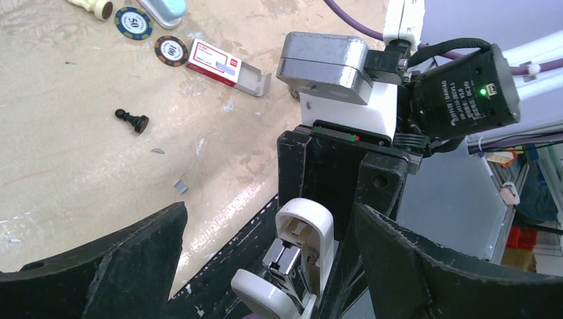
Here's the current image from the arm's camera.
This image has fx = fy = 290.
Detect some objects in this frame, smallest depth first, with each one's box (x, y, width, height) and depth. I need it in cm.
1. black chess pawn: [115, 109, 34, 25], 30.8 cm
2. blue poker chip: [114, 7, 39, 34], 33.5 cm
3. black poker chip: [154, 35, 35, 32], 35.5 cm
4. red and white box: [187, 39, 85, 57], 37.5 cm

